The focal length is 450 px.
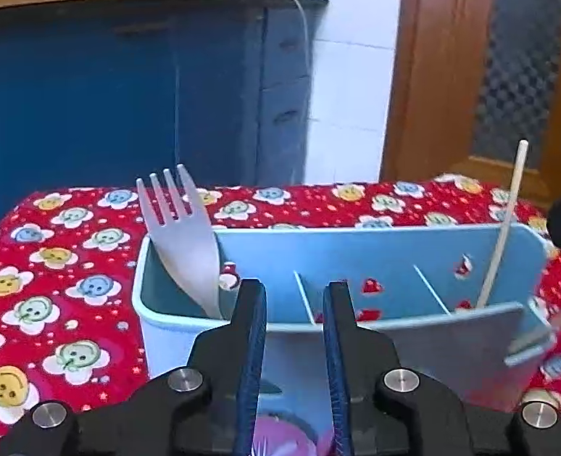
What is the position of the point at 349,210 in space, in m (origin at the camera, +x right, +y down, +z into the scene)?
(0.070, -0.017, 0.448)

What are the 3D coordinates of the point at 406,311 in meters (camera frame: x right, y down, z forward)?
(0.066, 0.045, 0.228)

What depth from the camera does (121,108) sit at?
0.746 metres

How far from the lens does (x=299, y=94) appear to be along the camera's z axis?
145.6cm

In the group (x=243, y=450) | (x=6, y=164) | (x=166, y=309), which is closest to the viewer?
(x=243, y=450)

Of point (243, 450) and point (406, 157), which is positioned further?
point (406, 157)

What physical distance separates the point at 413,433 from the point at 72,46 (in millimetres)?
700

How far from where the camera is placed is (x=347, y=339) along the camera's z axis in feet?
0.307

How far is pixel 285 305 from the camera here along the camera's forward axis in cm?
21.1

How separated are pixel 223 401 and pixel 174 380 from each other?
0.010 m

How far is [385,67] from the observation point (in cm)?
140.9

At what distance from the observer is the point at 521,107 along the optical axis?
126.4 centimetres

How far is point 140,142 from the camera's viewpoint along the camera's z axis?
82.2cm

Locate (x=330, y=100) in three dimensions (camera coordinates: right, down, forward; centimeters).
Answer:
(17.6, -45.3, 154.6)

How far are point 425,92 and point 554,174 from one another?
531 millimetres

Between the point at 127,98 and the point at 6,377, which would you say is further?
the point at 127,98

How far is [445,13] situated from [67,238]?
51.36 inches

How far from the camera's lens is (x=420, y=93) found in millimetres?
1372

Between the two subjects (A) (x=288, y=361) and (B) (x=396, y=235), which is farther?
(B) (x=396, y=235)

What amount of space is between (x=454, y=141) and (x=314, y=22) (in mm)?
637

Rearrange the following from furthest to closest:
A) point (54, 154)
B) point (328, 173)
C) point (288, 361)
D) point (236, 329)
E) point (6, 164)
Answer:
1. point (328, 173)
2. point (54, 154)
3. point (6, 164)
4. point (288, 361)
5. point (236, 329)

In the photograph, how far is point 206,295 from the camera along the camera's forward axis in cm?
18.7

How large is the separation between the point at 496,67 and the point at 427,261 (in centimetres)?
130.5
